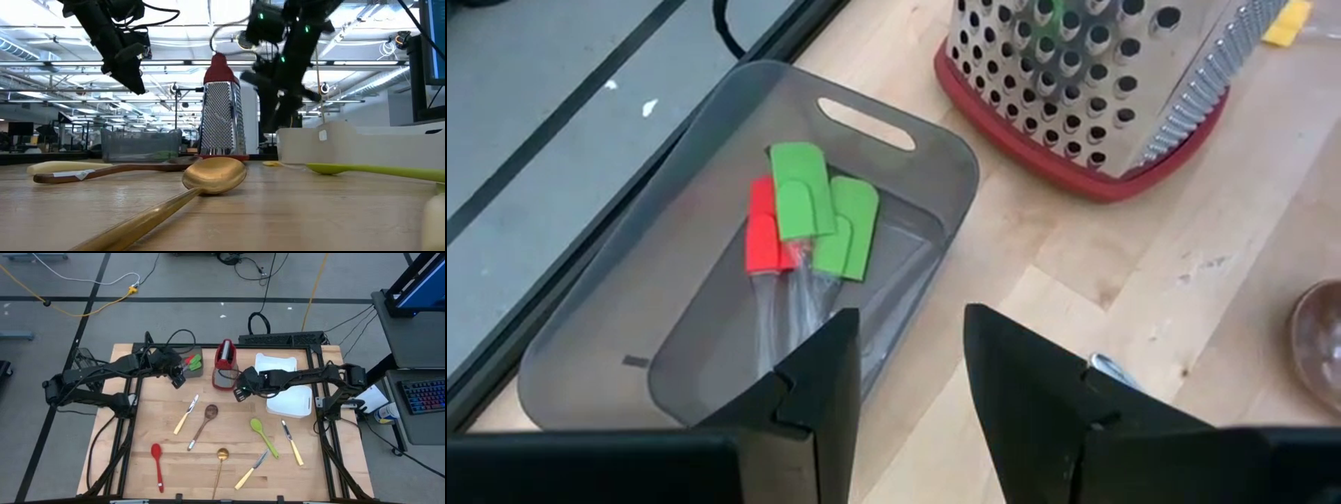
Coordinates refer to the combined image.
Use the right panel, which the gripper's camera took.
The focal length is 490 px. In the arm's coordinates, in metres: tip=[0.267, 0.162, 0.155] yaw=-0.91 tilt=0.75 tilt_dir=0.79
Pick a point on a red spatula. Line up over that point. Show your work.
Red spatula: pixel (766, 233)
Going straight down, the gripper lands at: (919, 390)
Offset right in the picture ≈ -0.083 m
Offset up in the picture ≈ 0.084 m
Picture right, in the arm's axes = (cos(yaw), sin(yaw)) = (cos(-0.91), sin(-0.91)) = (0.614, -0.790)
Picture up, in the arm's axes = (-sin(yaw), cos(yaw)) = (0.790, 0.614)
Move = offset right × picture right + offset up × picture up = -0.083 × (0.614, -0.790) + 0.084 × (0.790, 0.614) = (0.015, 0.117) m
Goal = tip + move = (0.267, 0.162) + (0.015, 0.117) = (0.282, 0.279) m
Distance to move = √(0.015² + 0.117²) = 0.118 m
Lined up before moving (within 0.02 m)? 0.118 ≥ 0.02, so no
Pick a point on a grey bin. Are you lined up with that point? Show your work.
Grey bin: pixel (573, 355)
Going straight down, the gripper lands at: (919, 390)
Offset right in the picture ≈ -0.203 m
Offset up in the picture ≈ 0.021 m
Picture right, in the arm's axes = (cos(yaw), sin(yaw)) = (cos(-0.91), sin(-0.91)) = (0.614, -0.790)
Picture up, in the arm's axes = (-sin(yaw), cos(yaw)) = (0.790, 0.614)
Move = offset right × picture right + offset up × picture up = -0.203 × (0.614, -0.790) + 0.021 × (0.790, 0.614) = (-0.108, 0.173) m
Goal = tip + move = (0.267, 0.162) + (-0.108, 0.173) = (0.159, 0.335) m
Distance to move = √((-0.108)² + 0.173²) = 0.204 m
Lined up (within 0.02 m)? 0.204 ≥ 0.02, so no
